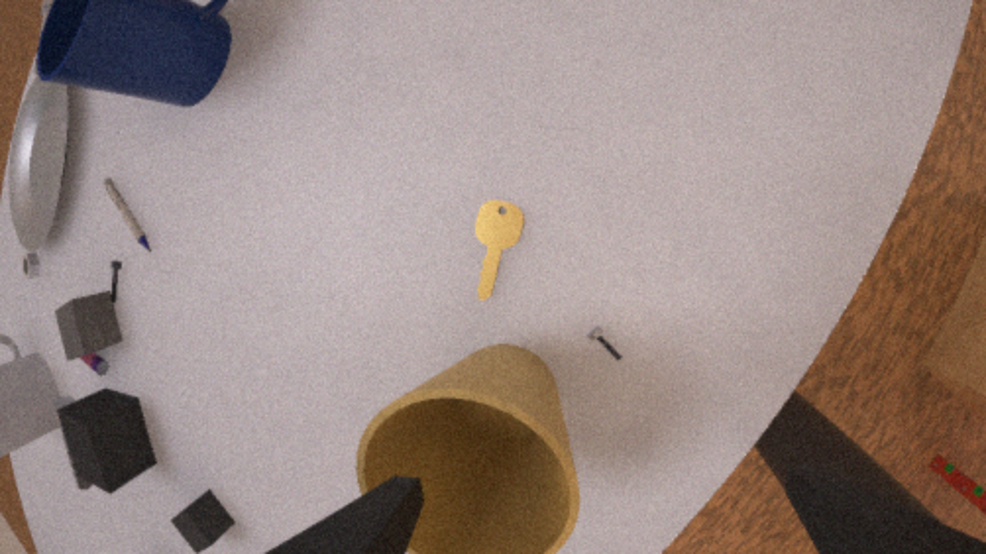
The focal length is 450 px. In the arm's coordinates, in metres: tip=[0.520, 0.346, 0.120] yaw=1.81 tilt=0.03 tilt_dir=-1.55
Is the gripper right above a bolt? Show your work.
Bolt: at (607, 346)
Where the gripper would land: (595, 347)
Error right in the picture ≈ 0.006 m
Error up in the picture ≈ 0.002 m
Picture right, in the arm's axes = (cos(yaw), sin(yaw)) = (cos(1.81), sin(1.81)) = (-0.237, 0.972)
Picture up, in the arm's axes = (-sin(yaw), cos(yaw)) = (-0.972, -0.237)
Move = error right × picture right + error up × picture up = 0.006 × (-0.237, 0.972) + 0.002 × (-0.972, -0.237) = (-0.003, 0.005) m
New position = tip + move = (0.520, 0.346) + (-0.003, 0.005) = (0.517, 0.351) m
Distance to move = √((-0.003)² + 0.005²) = 0.006 m
Lined up (within 0.02 m)? 0.006 < 0.02, so yes
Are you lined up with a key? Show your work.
Key: at (495, 238)
Where the gripper would land: (595, 347)
Error right in the picture ≈ -0.046 m
Error up in the picture ≈ 0.053 m
Picture right, in the arm's axes = (cos(yaw), sin(yaw)) = (cos(1.81), sin(1.81)) = (-0.237, 0.972)
Picture up, in the arm's axes = (-sin(yaw), cos(yaw)) = (-0.972, -0.237)
Move = error right × picture right + error up × picture up = -0.046 × (-0.237, 0.972) + 0.053 × (-0.972, -0.237) = (-0.041, -0.057) m
New position = tip + move = (0.520, 0.346) + (-0.041, -0.057) = (0.479, 0.289) m
Distance to move = √((-0.041)² + (-0.057)²) = 0.070 m
Lined up (within 0.02 m)? 0.070 ≥ 0.02, so no
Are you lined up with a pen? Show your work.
Pen: at (126, 213)
Where the gripper would land: (595, 347)
Error right in the picture ≈ -0.321 m
Error up in the picture ≈ 0.088 m
Picture right, in the arm's axes = (cos(yaw), sin(yaw)) = (cos(1.81), sin(1.81)) = (-0.237, 0.972)
Picture up, in the arm's axes = (-sin(yaw), cos(yaw)) = (-0.972, -0.237)
Move = error right × picture right + error up × picture up = -0.321 × (-0.237, 0.972) + 0.088 × (-0.972, -0.237) = (-0.009, -0.333) m
New position = tip + move = (0.520, 0.346) + (-0.009, -0.333) = (0.511, 0.013) m
Distance to move = √((-0.009)² + (-0.333)²) = 0.333 m
Lined up (within 0.02 m)? 0.333 ≥ 0.02, so no
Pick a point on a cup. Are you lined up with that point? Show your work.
Cup: at (480, 462)
Where the gripper would land: (595, 347)
Error right in the picture ≈ -0.054 m
Error up in the picture ≈ -0.050 m
Picture right, in the arm's axes = (cos(yaw), sin(yaw)) = (cos(1.81), sin(1.81)) = (-0.237, 0.972)
Picture up, in the arm's axes = (-sin(yaw), cos(yaw)) = (-0.972, -0.237)
Move = error right × picture right + error up × picture up = -0.054 × (-0.237, 0.972) + (-0.050) × (-0.972, -0.237) = (0.061, -0.041) m
New position = tip + move = (0.520, 0.346) + (0.061, -0.041) = (0.581, 0.305) m
Distance to move = √(0.061² + (-0.041)²) = 0.073 m
Lined up (within 0.02 m)? 0.073 ≥ 0.02, so no
